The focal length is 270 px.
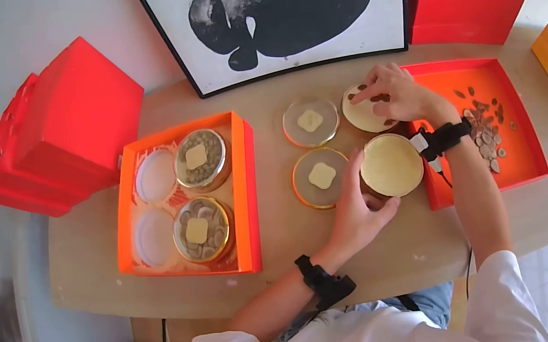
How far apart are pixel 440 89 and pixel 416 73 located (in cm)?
6.5

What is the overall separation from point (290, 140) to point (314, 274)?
258 millimetres

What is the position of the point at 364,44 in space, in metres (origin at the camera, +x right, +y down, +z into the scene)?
(0.188, -0.277, 0.511)

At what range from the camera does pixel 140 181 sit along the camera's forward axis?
550mm

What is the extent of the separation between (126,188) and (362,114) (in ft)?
1.651

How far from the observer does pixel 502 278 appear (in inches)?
9.02

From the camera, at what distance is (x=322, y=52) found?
1.759ft

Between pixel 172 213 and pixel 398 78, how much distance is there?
0.473 meters

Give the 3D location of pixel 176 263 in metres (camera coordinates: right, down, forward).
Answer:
(-0.185, 0.167, 0.460)

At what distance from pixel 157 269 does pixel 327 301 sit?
1.068 feet

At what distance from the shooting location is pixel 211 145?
1.579 ft

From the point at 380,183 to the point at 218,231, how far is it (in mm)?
279

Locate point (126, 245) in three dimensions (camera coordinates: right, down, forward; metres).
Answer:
(-0.311, 0.147, 0.489)

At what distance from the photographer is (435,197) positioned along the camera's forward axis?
0.385 meters

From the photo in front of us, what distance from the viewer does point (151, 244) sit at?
508 mm

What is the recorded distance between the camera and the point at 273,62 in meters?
0.550

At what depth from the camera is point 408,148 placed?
0.420 m

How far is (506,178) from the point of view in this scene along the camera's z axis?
0.385 metres
